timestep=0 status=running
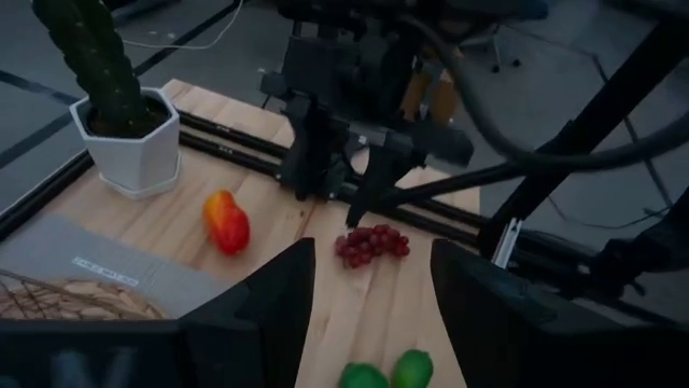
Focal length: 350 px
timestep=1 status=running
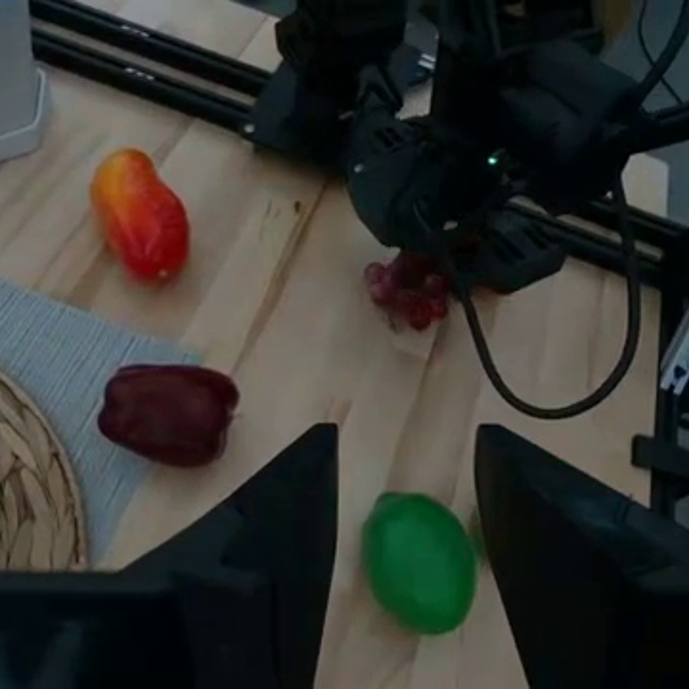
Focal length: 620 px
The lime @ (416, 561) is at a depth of 0.369 m.
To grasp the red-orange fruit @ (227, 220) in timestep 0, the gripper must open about 0.067 m.
